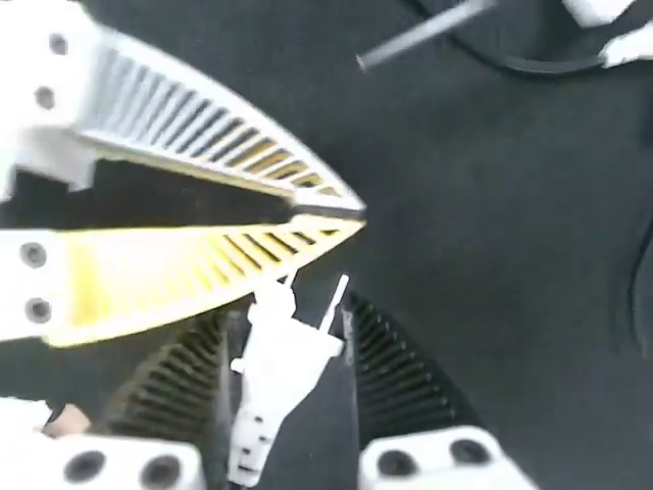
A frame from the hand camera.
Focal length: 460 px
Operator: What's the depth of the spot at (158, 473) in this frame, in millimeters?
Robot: The depth is 73 millimeters.
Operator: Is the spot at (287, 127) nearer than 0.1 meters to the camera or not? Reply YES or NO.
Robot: NO
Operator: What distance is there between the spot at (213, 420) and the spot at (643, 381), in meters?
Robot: That's roughly 0.297 meters.
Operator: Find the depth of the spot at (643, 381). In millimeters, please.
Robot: Its depth is about 281 millimeters.
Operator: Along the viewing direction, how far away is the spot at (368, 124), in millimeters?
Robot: It's about 220 millimeters away.
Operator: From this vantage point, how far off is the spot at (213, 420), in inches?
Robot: It's roughly 3.4 inches from the lens.
